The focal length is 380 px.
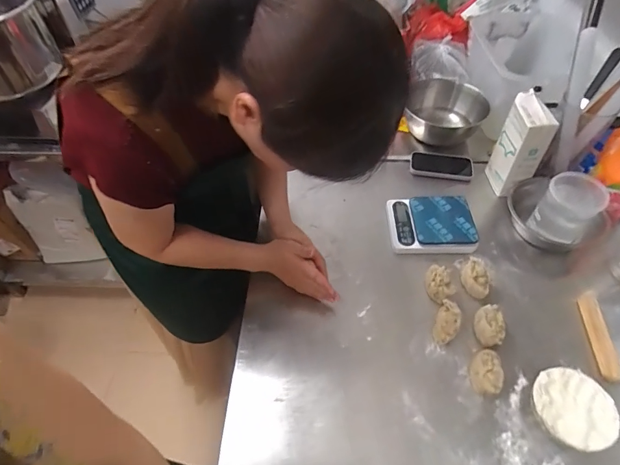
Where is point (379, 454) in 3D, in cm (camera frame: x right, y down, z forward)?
(10.2, 32.6, 55.5)

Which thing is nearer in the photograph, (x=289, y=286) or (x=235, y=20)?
(x=235, y=20)

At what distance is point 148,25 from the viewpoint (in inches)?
16.79

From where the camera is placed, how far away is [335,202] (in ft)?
2.839

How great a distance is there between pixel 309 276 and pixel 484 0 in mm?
1070

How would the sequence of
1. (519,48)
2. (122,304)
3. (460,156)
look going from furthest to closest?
1. (122,304)
2. (519,48)
3. (460,156)

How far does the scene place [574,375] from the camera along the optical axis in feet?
1.881

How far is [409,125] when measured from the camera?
40.20 inches

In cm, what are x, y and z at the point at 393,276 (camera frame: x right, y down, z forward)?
(17.0, 9.0, 76.6)

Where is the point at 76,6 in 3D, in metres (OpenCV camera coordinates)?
(-0.675, -0.655, 1.097)

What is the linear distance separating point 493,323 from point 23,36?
4.175 feet

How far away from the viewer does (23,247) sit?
1.509m

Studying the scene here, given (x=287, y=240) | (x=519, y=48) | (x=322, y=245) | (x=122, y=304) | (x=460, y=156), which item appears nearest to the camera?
(x=287, y=240)

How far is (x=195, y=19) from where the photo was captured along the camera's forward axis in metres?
0.394

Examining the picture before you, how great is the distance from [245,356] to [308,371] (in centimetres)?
11.1

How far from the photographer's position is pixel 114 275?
1.517 metres

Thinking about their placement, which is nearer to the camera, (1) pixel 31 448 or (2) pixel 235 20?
(1) pixel 31 448

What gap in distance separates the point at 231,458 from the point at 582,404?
52.0cm

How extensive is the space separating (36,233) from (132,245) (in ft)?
3.777

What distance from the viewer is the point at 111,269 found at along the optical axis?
1502 millimetres

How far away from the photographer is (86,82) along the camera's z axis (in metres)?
0.415

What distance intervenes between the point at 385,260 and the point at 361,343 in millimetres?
188
